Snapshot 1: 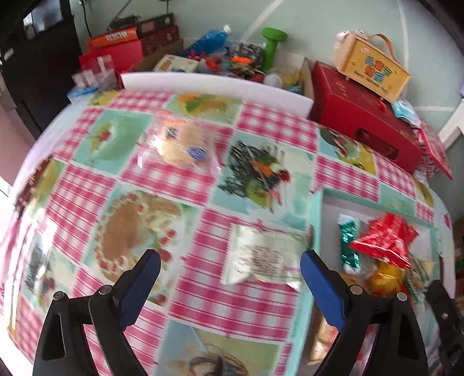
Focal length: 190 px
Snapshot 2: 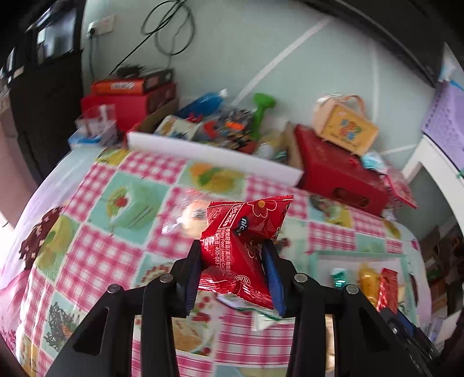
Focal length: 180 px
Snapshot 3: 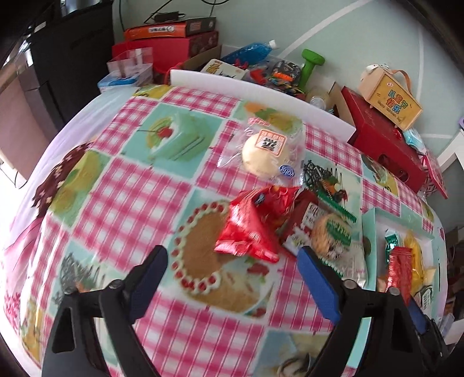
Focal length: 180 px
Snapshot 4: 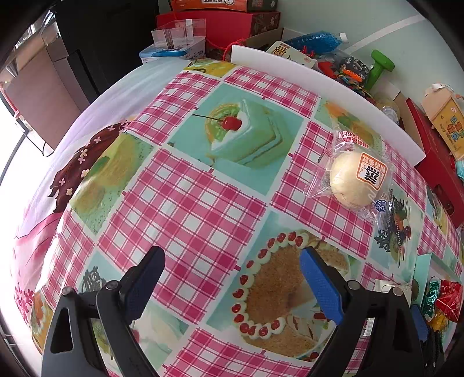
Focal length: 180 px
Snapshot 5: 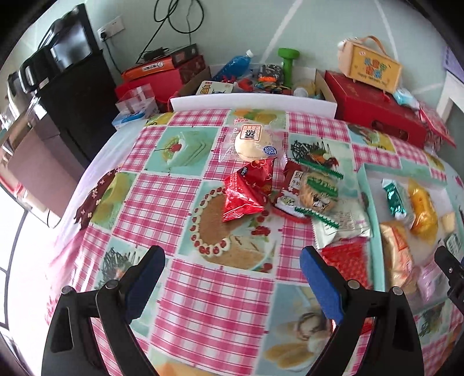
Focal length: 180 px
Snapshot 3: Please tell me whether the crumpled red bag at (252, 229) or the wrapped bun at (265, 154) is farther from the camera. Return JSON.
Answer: {"answer": "wrapped bun"}
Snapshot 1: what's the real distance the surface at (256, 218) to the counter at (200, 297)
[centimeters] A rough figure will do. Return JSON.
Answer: {"answer_cm": 11}
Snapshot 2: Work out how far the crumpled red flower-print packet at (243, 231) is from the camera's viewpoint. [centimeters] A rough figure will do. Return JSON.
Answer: {"answer_cm": 10}
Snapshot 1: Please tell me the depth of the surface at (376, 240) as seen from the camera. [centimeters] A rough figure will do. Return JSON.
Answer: {"answer_cm": 13}
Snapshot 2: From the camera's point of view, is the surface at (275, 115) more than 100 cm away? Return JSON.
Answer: {"answer": false}
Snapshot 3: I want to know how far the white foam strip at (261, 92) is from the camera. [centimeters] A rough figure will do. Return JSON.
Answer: {"answer_cm": 29}
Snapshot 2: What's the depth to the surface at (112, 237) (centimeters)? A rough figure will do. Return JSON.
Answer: {"answer_cm": 22}
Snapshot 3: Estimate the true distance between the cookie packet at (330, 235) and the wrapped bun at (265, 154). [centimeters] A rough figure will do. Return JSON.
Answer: {"answer_cm": 11}
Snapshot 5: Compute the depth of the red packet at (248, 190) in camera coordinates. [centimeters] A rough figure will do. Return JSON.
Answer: {"answer_cm": 19}
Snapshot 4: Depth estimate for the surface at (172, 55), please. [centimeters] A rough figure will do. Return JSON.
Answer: {"answer_cm": 28}
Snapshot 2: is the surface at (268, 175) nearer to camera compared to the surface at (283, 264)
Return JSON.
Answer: {"answer": false}
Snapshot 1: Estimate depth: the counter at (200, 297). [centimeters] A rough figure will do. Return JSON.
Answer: {"answer_cm": 16}
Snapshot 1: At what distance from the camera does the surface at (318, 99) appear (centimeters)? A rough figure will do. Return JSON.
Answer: {"answer_cm": 36}
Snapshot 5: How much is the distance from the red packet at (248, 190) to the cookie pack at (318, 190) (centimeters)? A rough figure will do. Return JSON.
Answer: {"answer_cm": 8}
